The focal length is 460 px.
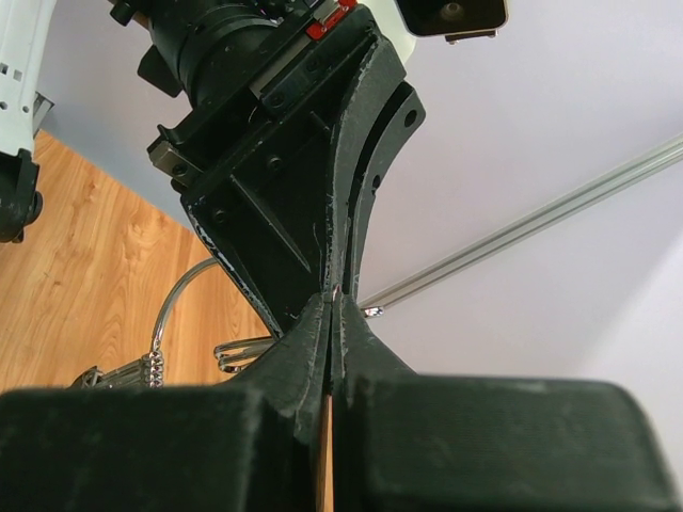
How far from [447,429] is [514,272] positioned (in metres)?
0.94

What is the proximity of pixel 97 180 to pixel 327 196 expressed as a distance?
599 millimetres

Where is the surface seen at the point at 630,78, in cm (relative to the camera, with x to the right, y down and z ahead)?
(46.0, -28.3, 73.2)

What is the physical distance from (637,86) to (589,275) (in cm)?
32.2

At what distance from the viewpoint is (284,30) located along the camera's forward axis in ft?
0.55

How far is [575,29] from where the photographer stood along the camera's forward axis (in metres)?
0.66

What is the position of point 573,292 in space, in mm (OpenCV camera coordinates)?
(417, 66, 830)

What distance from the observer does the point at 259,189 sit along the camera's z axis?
17.4 cm

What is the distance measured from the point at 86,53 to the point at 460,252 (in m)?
0.75

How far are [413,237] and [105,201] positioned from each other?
56.6cm

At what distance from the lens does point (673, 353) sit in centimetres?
70.0

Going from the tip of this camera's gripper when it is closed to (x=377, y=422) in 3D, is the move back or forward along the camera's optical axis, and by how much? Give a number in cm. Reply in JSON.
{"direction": "back", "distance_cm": 11.5}

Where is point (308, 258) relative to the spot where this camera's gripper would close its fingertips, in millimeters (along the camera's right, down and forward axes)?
(-2, -16, 15)

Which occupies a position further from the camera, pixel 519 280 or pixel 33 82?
pixel 519 280

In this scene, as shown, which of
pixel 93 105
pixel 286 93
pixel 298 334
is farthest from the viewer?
pixel 93 105

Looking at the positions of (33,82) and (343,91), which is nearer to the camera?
(343,91)

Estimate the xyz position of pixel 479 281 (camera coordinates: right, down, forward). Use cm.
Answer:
(28.5, 5.2, 95.4)

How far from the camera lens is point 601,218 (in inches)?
34.16

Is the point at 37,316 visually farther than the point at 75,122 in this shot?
No

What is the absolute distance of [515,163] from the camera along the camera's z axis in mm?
830

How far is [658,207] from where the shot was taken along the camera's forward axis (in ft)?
2.68

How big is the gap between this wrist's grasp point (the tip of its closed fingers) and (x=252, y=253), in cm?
3.7

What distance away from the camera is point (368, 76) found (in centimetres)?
16.1

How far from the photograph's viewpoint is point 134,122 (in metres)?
0.67

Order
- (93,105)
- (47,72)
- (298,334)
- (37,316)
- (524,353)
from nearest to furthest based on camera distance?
(298,334), (37,316), (47,72), (93,105), (524,353)

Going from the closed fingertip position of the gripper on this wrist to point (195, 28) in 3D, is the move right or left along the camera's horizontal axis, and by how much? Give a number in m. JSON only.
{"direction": "left", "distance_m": 0.057}

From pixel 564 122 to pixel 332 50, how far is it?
737 millimetres
